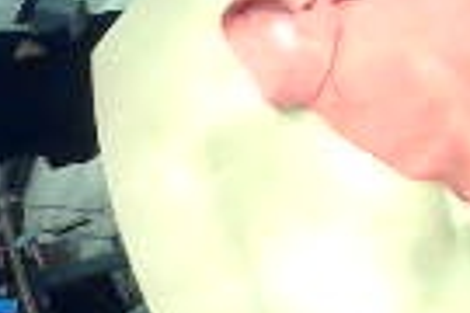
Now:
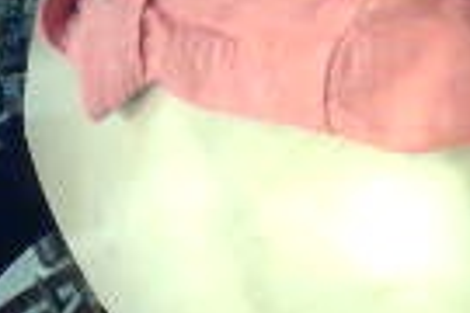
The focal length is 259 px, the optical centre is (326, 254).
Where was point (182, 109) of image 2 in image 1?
[320, 127]
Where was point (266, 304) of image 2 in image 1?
[321, 225]
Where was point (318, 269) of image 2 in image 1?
[358, 210]
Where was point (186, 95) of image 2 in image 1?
[333, 125]
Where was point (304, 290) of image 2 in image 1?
[347, 219]
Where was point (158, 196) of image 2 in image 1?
[278, 157]
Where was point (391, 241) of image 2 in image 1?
[390, 205]
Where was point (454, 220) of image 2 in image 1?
[413, 202]
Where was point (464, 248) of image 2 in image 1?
[414, 212]
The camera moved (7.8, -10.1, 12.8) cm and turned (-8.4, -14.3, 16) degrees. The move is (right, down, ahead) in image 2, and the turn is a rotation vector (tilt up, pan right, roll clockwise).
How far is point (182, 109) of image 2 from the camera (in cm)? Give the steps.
Match in image 1: (320, 127)
Lens distortion: too large to triangulate
Depth ≈ 9.9 cm
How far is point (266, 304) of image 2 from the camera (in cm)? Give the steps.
Match in image 1: (321, 225)
Lens distortion: small
Without the rotation = (321, 225) rotated by (8.4, 14.3, -16) degrees = (373, 178)
Shift in y = 178 − 304 = -126 px
Pixels from centre = 178 − 254 = -76 px
Depth = (focal length × move down − pixels from centre × move ahead) / shift = (259 × (-10.1) − (-76) × 12.8) / (-126) = (-2615.9 − (-972.8)) / (-126) = -1643.1 / (-126) = 13.0 cm
